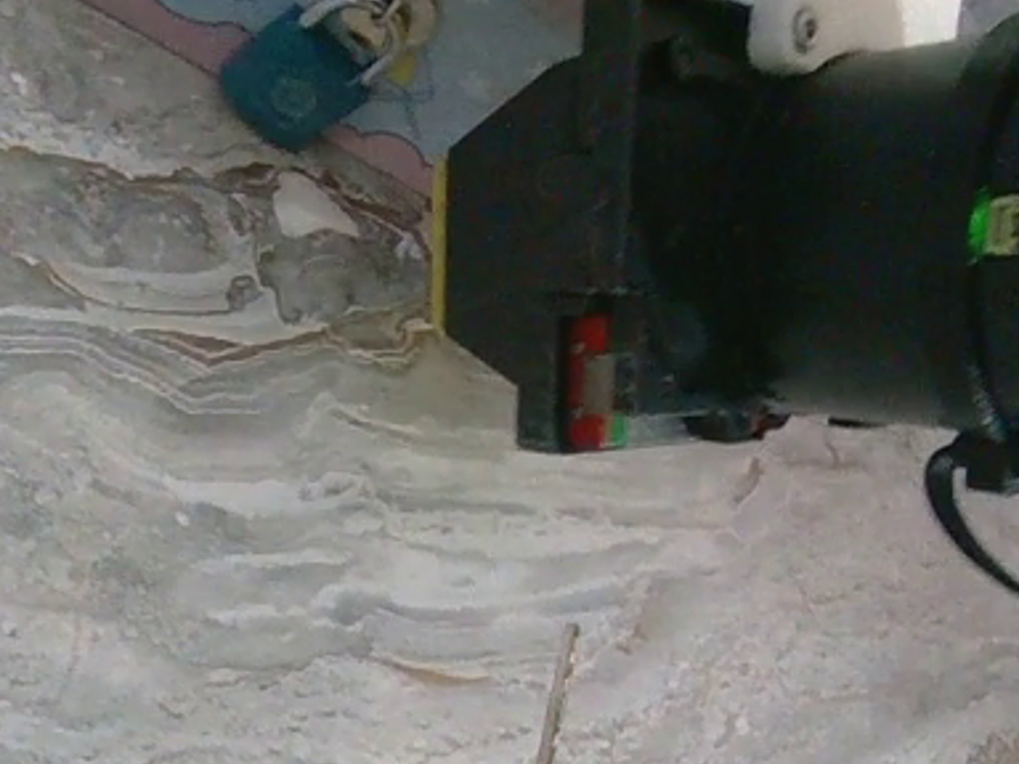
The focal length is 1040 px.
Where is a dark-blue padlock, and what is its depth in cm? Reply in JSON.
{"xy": [298, 78], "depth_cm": 23.8}
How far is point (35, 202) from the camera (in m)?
0.198
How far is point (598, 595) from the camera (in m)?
0.250
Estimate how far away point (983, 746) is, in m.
0.331
